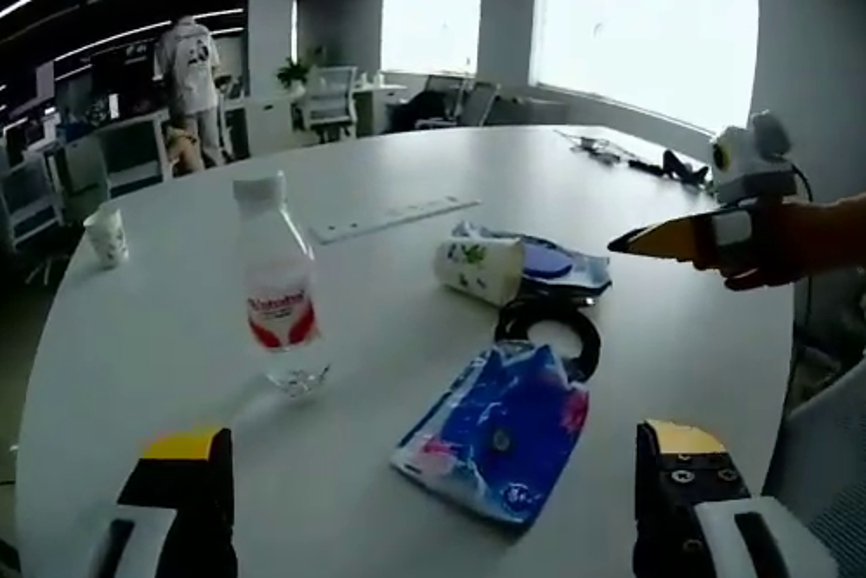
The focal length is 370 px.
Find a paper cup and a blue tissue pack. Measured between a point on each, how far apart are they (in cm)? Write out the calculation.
Paper cup: pixel (481, 268), depth ≈ 36.0 cm
Blue tissue pack: pixel (493, 445), depth ≈ 22.1 cm
Difference in the image plane ≈ 11.9 cm
Depth difference = 36.0 - 22.1 = 13.9 cm
Distance = √(difference in the image plane² + depth difference²) = √(11.9² + 13.9²) = 18.3 cm
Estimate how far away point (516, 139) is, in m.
1.149
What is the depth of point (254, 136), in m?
2.677
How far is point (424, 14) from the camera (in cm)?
317.3
